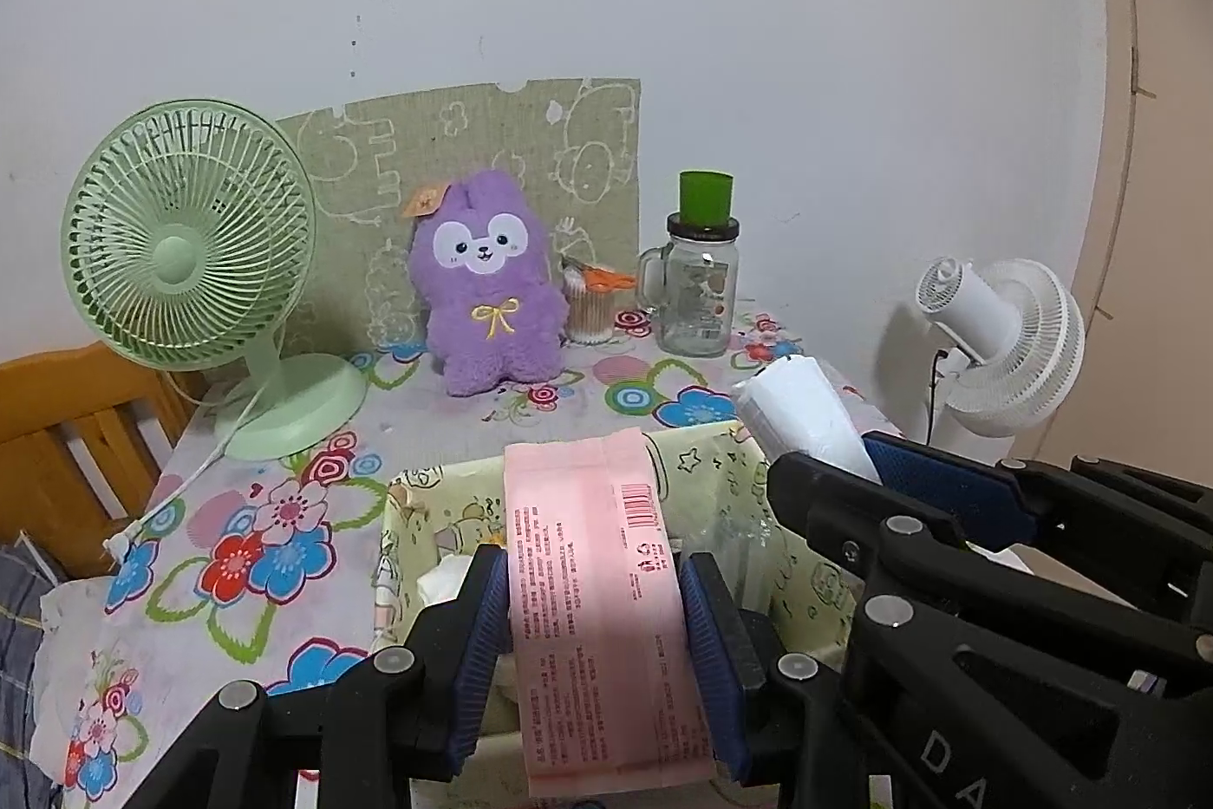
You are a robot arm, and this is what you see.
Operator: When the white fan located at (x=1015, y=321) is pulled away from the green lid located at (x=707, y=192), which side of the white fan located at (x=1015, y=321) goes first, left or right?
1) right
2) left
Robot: 1)
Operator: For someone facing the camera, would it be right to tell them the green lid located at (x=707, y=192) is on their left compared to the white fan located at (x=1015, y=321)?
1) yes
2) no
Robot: 2)
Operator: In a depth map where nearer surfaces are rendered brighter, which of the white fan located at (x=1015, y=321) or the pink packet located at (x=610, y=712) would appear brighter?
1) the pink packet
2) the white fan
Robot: 1)
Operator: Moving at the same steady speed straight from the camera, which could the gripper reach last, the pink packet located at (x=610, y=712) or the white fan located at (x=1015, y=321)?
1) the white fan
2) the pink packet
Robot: 1)
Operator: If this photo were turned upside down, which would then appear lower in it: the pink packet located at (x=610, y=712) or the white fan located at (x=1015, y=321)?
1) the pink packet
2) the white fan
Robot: 2)
